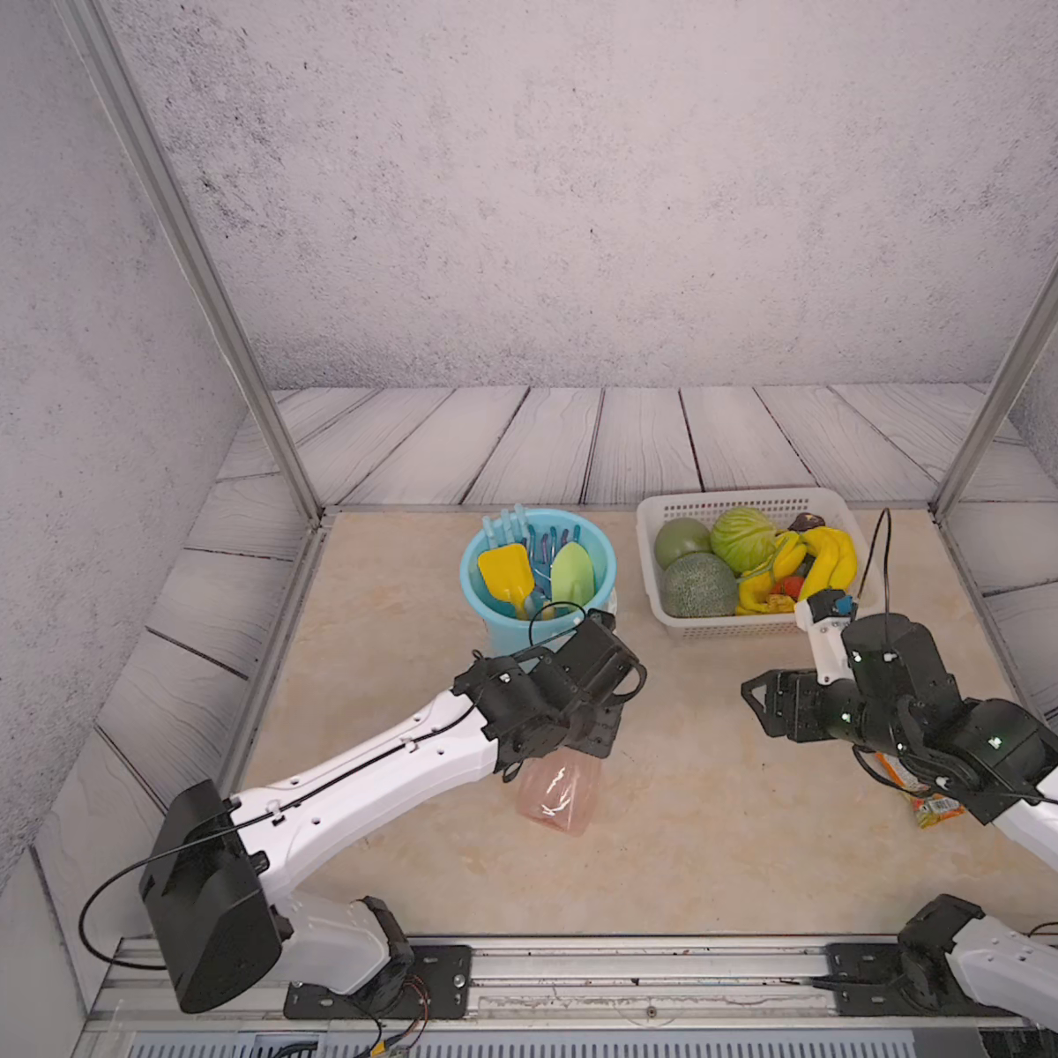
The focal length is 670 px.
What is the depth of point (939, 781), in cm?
50.4
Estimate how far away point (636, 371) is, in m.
1.054
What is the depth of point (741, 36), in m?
0.738
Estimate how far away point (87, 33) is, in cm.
71.1
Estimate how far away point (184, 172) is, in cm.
83.9
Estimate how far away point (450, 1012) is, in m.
0.724
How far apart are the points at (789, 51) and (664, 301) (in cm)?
32.0
